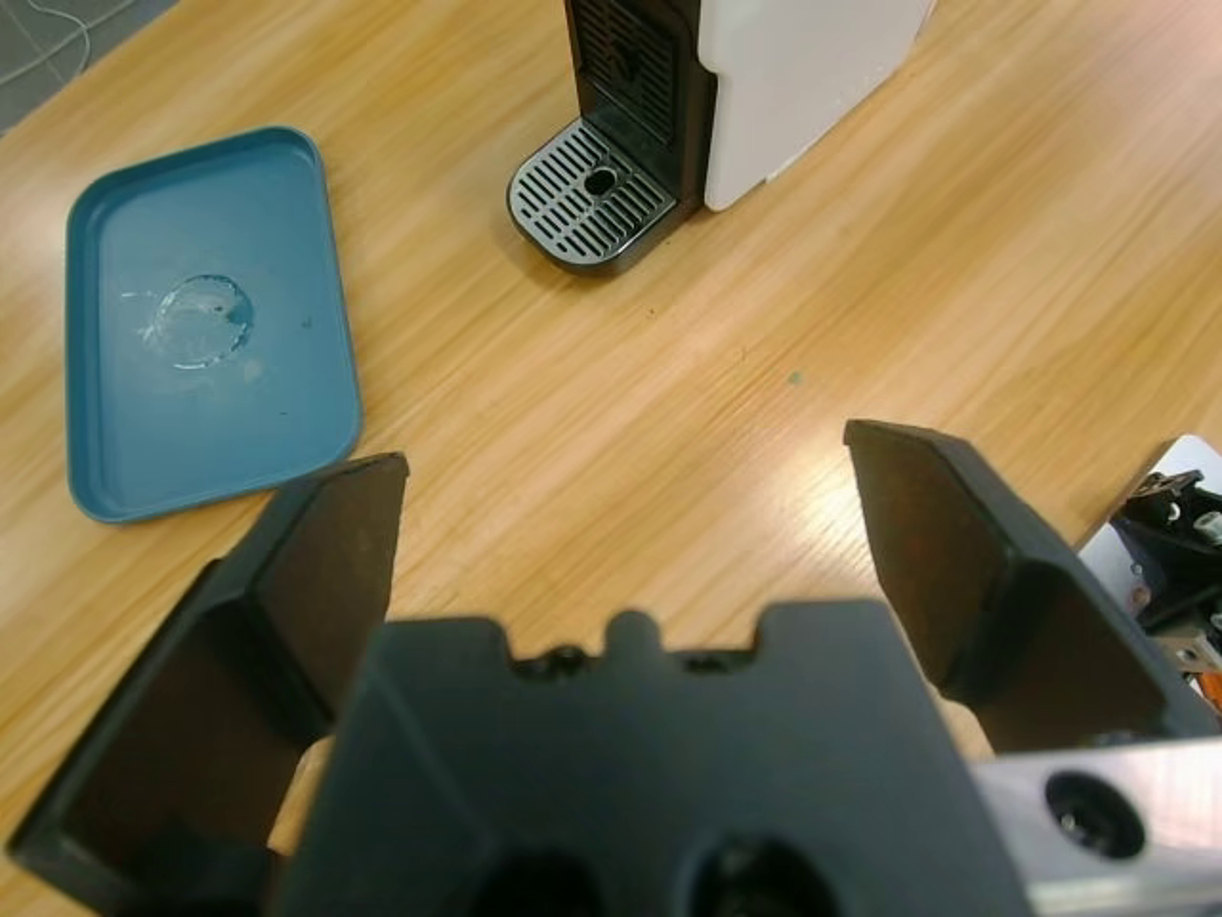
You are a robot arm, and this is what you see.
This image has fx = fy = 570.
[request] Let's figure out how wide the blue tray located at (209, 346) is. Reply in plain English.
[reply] The breadth of the blue tray located at (209, 346) is about 17.1 centimeters.
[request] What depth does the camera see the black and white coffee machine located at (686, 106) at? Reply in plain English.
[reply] The black and white coffee machine located at (686, 106) sits 26.3 centimeters from the camera.
